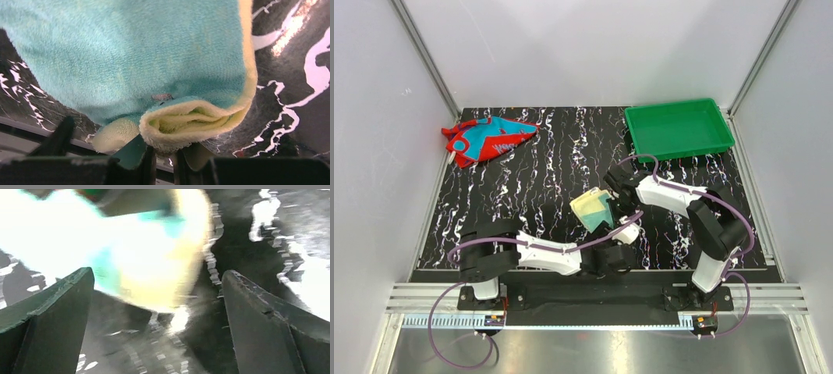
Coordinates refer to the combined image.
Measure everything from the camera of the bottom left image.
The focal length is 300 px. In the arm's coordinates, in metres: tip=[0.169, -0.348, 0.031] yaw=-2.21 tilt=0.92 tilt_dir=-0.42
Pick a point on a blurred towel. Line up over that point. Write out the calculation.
Blurred towel: pixel (145, 261)
Going straight down, the gripper lands at: (157, 279)
Offset right in the image ≈ -0.006 m
Offset up in the image ≈ 0.009 m
Image right, in the arm's axes = (cos(yaw), sin(yaw)) = (cos(-2.21), sin(-2.21)) = (-0.597, -0.803)
Image up, in the arm's axes = (-sin(yaw), cos(yaw)) = (0.803, -0.597)
Move = offset right · image right + offset up · image up = -0.006 · (-0.597, -0.803) + 0.009 · (0.803, -0.597) = (0.011, -0.001) m
Goal = tip + move = (0.169, -0.348) + (0.011, -0.001) = (0.180, -0.349) m
Length of the move = √(0.011² + (-0.001)²) = 0.011 m
Lined up before the move (within 0.02 m)? 0.011 < 0.02, so yes
